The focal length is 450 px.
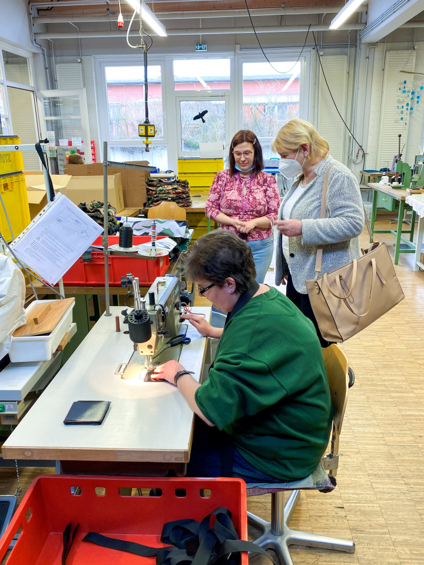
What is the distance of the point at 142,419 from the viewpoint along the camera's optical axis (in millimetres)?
1274

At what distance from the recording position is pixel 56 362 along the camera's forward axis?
1.71 m

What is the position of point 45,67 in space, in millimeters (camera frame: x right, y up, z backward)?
(-2831, 3640, -7660)

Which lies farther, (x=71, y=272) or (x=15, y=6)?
(x=15, y=6)

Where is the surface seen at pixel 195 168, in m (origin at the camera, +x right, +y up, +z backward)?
(-0.20, 1.36, -5.38)

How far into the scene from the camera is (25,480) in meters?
2.04

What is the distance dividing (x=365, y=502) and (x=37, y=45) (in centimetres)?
805

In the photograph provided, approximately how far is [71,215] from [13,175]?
962mm

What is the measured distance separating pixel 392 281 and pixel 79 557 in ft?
5.05

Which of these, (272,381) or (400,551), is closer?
(272,381)

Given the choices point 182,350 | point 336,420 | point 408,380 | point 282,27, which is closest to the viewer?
point 336,420

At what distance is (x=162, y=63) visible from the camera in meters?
7.70

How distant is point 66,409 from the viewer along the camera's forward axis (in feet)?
4.37

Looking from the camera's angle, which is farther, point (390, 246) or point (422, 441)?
point (390, 246)

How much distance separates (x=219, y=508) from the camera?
3.75 ft

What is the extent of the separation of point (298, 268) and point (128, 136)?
674 centimetres

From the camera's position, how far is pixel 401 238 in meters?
5.34

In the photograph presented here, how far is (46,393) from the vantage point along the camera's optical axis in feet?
4.64

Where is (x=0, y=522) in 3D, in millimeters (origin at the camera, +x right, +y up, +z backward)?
(-703, -802, -1505)

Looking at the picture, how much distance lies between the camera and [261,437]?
50.4 inches

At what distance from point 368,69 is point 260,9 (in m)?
2.08

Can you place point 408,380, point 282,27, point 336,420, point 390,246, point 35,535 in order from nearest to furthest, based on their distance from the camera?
1. point 35,535
2. point 336,420
3. point 408,380
4. point 390,246
5. point 282,27

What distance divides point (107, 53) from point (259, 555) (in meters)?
8.03
